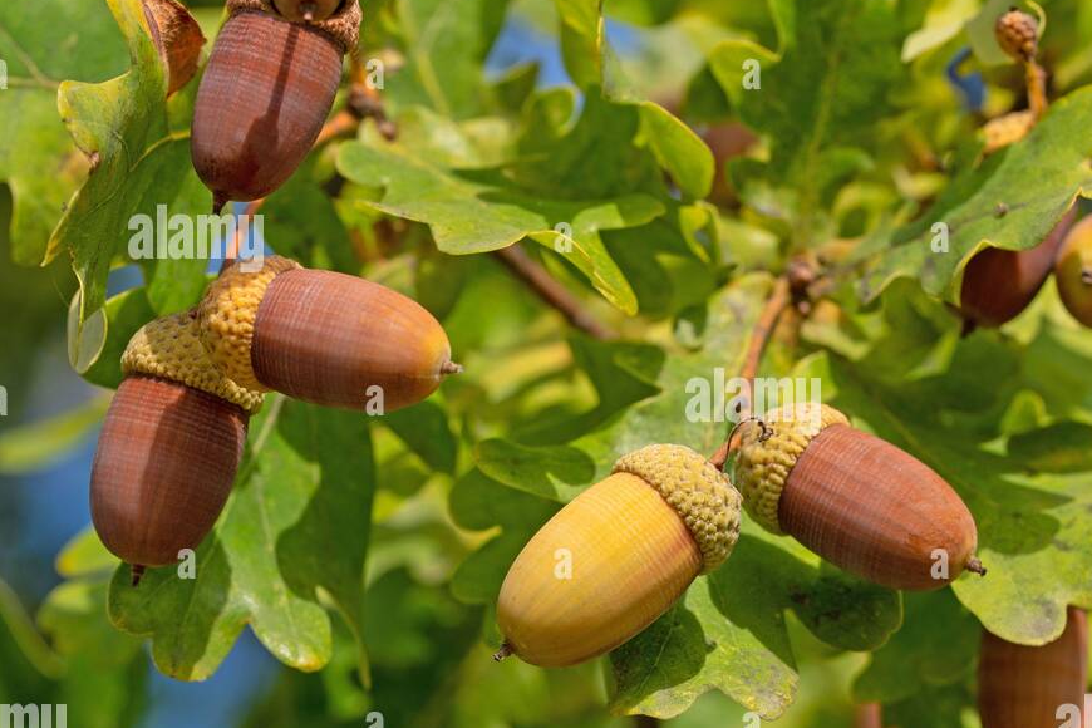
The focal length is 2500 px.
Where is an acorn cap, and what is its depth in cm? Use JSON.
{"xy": [182, 360], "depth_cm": 28.5}
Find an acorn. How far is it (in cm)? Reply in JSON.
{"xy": [166, 446], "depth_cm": 28.2}
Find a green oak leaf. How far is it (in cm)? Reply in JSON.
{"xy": [123, 177], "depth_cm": 28.3}
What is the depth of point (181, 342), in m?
0.285
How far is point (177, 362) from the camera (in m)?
0.285
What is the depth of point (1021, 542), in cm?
30.5
